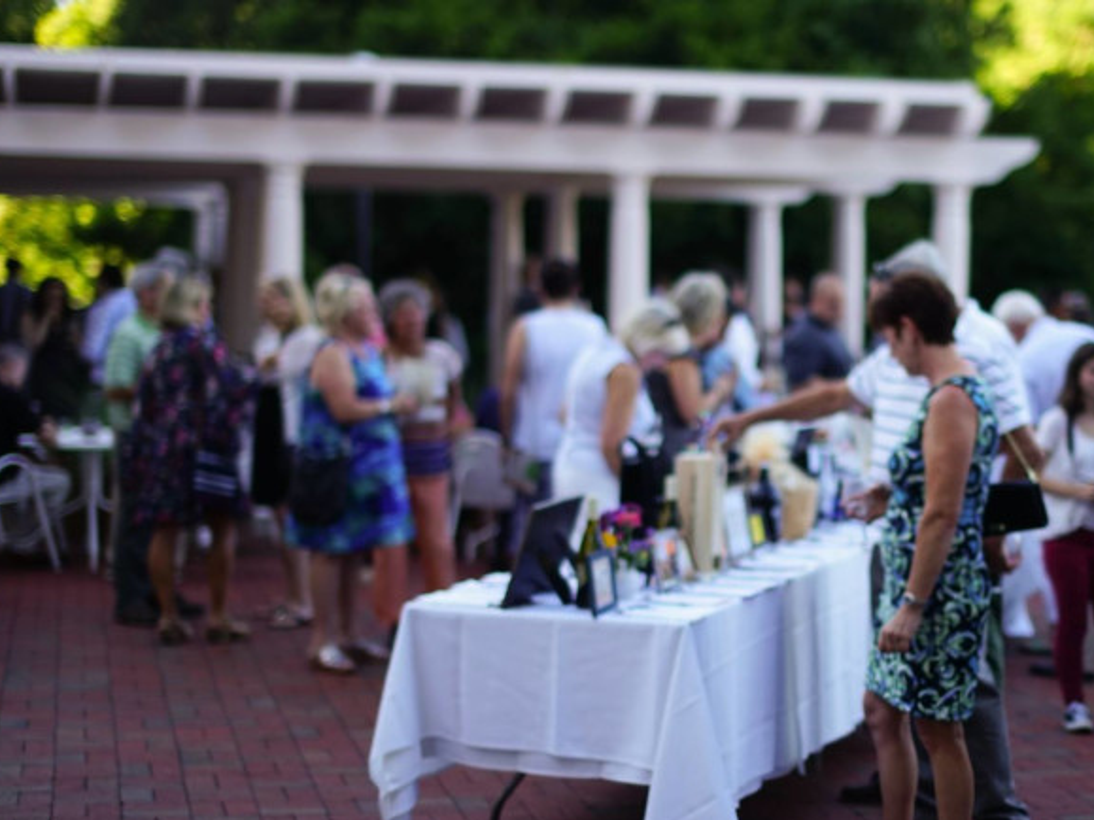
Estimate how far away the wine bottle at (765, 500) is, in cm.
789.8
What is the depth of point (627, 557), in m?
6.41
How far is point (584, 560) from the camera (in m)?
5.97
